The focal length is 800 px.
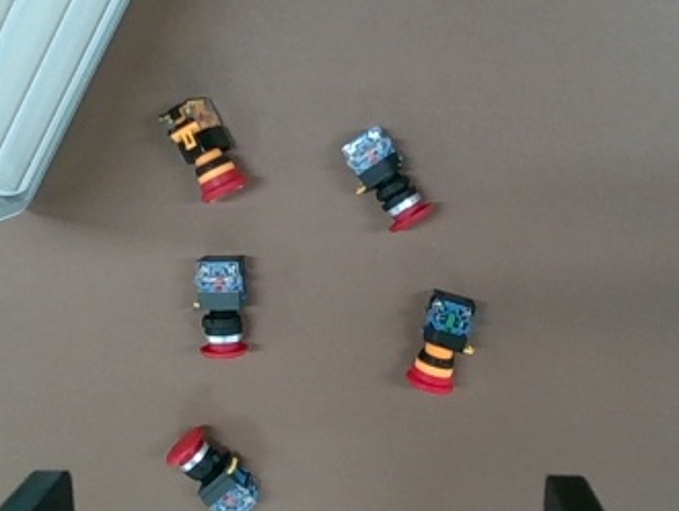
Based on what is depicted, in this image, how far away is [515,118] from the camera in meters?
0.61

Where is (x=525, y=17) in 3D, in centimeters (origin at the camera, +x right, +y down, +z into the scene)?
(14.1, -17.9, 59.0)

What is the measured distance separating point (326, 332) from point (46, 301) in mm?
231

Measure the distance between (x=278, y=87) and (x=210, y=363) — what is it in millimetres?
231

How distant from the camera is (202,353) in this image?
662 millimetres

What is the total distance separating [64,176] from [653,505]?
55.2cm

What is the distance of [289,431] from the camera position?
671 millimetres

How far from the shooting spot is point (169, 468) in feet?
2.25

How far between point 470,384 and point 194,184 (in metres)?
0.27

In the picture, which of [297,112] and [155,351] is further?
[155,351]

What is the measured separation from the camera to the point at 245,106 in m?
0.62

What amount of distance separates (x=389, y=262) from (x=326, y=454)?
172 mm

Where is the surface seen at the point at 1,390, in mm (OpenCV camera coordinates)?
(-284, 113, 680)

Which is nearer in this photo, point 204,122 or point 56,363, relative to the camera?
point 204,122

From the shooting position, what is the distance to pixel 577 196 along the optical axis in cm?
61.5

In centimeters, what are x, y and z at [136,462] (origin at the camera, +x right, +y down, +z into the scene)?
(-17.1, 17.4, 68.5)

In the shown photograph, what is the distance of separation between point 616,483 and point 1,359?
52.2 centimetres

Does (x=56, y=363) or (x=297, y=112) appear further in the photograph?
(x=56, y=363)

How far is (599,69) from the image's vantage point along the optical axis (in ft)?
1.95

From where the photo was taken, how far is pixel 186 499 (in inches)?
27.16

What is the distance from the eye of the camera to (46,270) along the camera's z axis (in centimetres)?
65.6
